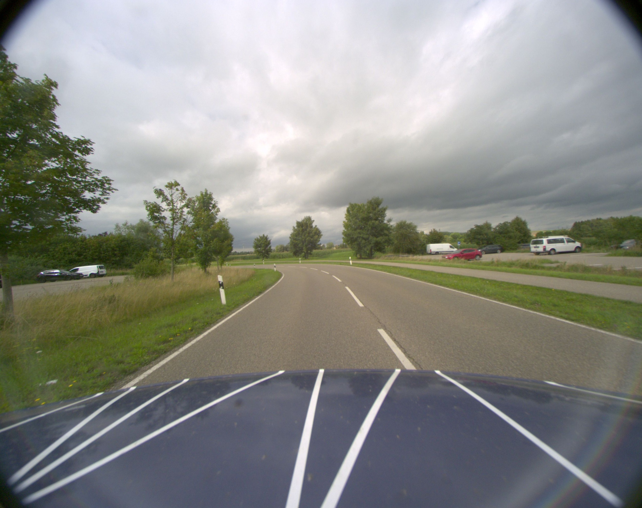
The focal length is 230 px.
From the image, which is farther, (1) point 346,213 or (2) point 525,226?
(2) point 525,226

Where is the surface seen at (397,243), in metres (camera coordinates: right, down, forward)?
(16.67, -2.90, 49.72)

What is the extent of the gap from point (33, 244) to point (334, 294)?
352 inches

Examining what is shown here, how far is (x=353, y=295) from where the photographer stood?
28.7 ft

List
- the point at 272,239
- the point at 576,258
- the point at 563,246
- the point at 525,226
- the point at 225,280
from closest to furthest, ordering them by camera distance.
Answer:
1. the point at 225,280
2. the point at 576,258
3. the point at 563,246
4. the point at 525,226
5. the point at 272,239

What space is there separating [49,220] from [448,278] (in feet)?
56.7

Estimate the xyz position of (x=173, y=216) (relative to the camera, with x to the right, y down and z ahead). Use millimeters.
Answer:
(-9265, -2478, 13997)

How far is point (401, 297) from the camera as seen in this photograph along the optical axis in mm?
7851

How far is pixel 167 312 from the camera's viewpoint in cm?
802

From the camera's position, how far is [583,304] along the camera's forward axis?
6.84 metres

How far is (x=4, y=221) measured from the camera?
5222 millimetres

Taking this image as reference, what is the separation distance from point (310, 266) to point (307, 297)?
959 inches

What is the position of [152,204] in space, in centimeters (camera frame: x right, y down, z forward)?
(-949, -293, 1261)

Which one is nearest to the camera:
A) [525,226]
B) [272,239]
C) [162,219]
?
[162,219]

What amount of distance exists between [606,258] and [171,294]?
103 feet

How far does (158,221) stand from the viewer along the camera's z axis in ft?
43.3

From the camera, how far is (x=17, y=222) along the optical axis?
5492 mm

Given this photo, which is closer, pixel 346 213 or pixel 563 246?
pixel 563 246

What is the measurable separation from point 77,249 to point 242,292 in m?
44.3

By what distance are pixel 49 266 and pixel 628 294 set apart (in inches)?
2278

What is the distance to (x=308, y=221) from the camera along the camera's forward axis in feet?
190

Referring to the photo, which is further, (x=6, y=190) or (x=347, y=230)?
(x=347, y=230)

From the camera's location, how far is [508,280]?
11.4 metres
